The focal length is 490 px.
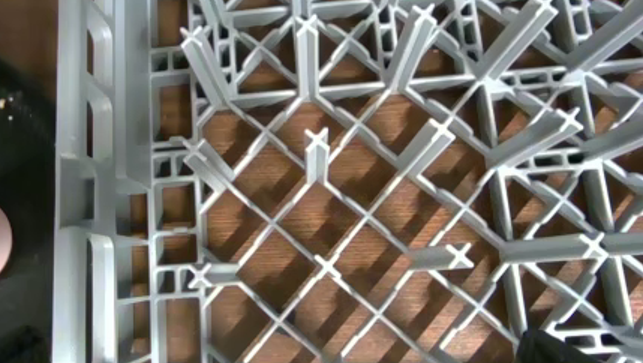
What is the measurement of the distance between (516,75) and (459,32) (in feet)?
0.14

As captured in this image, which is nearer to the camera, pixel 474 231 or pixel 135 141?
pixel 135 141

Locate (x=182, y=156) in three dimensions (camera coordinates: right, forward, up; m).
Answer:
(-0.084, 0.286, 0.015)

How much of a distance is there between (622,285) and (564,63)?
130mm

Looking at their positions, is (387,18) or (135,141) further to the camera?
(387,18)

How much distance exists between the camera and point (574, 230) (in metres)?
0.29

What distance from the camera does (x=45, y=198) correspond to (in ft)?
0.96

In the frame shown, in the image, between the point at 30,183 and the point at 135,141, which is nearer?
the point at 135,141

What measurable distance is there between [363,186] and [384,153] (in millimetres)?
23

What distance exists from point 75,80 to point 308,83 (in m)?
0.12

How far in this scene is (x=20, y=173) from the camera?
295 mm

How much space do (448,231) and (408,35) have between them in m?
0.12

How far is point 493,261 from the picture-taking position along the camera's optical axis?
290 mm

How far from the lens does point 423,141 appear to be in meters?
0.24

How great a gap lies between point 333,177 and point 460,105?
0.09 metres

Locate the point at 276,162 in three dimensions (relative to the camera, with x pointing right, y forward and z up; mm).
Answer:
(-28, 301, 12)

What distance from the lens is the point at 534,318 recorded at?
0.28 meters

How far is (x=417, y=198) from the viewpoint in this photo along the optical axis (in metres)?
0.30

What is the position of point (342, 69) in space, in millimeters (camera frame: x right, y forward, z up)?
(13, 304, 70)

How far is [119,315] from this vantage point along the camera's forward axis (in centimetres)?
23.4

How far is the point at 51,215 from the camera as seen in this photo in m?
0.29
